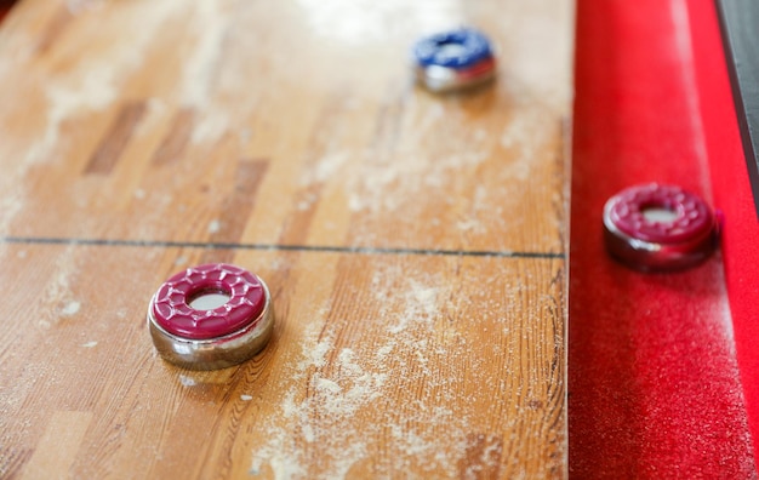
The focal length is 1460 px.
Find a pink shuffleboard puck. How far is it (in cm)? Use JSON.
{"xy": [210, 316], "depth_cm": 68.1}
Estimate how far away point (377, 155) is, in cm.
84.1
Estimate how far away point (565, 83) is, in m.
0.903
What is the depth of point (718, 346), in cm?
73.4
